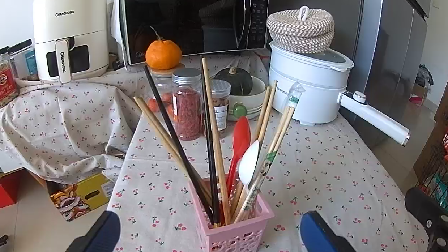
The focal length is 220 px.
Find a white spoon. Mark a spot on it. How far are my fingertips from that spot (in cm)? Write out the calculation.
Where the fingertips would meet: pixel (209, 209), depth ≈ 13.1 cm
White spoon: pixel (249, 160), depth ≈ 22.7 cm
Forward = object depth - fingertip depth = 22.7 - 13.1 = 9.6 cm
Right of the fingertips ≈ 4.1 cm
Down from the fingertips ≈ -2.5 cm
Distance = √(forward² + right² + down²) = √(9.6² + 4.1² + (-2.5)²) = 10.7 cm
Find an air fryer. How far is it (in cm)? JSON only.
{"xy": [68, 33], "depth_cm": 43.7}
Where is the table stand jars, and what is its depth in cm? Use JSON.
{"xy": [187, 104], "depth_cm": 42.4}
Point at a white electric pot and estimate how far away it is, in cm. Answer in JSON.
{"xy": [313, 82], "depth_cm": 45.4}
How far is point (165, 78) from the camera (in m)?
0.481
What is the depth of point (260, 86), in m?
0.541
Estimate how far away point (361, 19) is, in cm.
45.9
